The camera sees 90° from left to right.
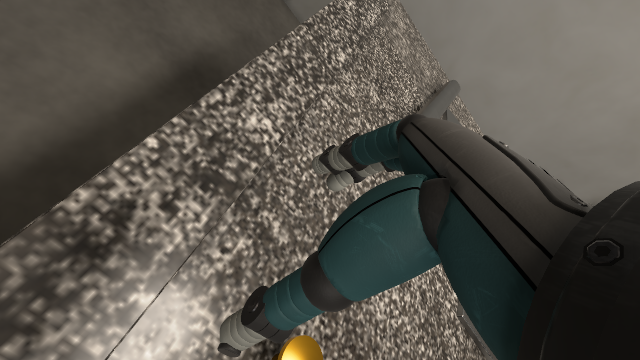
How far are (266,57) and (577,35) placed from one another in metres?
2.033

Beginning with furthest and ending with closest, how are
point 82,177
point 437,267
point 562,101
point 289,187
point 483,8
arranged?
1. point 562,101
2. point 483,8
3. point 82,177
4. point 437,267
5. point 289,187

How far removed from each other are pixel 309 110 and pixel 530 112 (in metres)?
2.048

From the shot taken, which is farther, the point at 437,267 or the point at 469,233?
the point at 437,267

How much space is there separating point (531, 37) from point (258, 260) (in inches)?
81.92

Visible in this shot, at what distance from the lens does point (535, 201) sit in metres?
0.060

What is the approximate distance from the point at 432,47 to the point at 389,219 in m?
2.198

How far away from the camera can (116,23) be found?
126.3 cm

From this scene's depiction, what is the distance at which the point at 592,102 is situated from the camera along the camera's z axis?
1.869m

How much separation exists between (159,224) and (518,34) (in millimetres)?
2152

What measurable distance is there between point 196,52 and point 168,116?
398 mm

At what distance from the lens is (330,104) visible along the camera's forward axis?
57.0 centimetres

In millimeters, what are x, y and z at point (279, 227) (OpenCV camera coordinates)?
(-51, 59, 400)

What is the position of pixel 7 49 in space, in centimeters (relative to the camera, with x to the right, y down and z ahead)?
(-96.5, -40.3, 98.7)

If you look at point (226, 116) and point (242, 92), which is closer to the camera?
point (226, 116)

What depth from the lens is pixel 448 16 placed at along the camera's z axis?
1856mm

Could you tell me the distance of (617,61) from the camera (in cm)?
170.7

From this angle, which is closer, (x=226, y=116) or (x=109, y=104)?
(x=226, y=116)

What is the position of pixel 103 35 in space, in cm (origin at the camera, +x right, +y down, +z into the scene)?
(-82.1, -54.8, 121.1)

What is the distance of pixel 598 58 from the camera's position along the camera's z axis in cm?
172.8

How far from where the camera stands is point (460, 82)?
6.771ft

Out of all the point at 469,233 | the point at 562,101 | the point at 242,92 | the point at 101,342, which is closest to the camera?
the point at 469,233

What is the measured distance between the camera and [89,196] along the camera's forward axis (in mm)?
219
